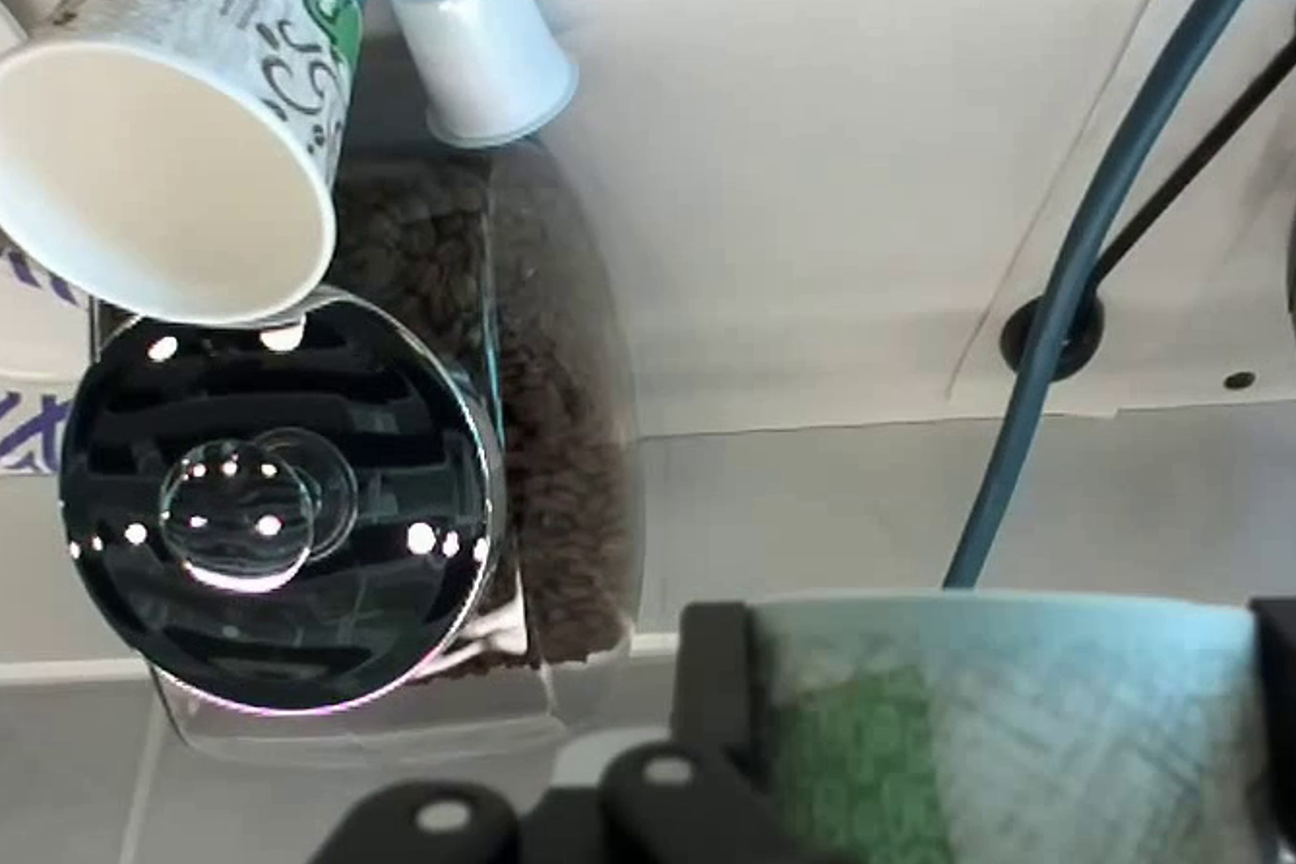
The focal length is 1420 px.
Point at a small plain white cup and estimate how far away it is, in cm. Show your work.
Pixel: (481, 33)
Endpoints: (415, 60), (542, 18)
Size in the image = √((542 − 415)² + (60 − 18)²) = 134 px
Physical size ≈ 4.0 cm
Distance from the camera = focal length × physical size ÷ size in the image = 1420 × 4.0 ÷ 134 = 42.4 cm
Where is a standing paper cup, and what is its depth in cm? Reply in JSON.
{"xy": [171, 101], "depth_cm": 34.2}
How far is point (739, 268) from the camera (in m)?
0.563
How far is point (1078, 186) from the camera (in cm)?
52.4
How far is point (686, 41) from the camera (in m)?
0.462
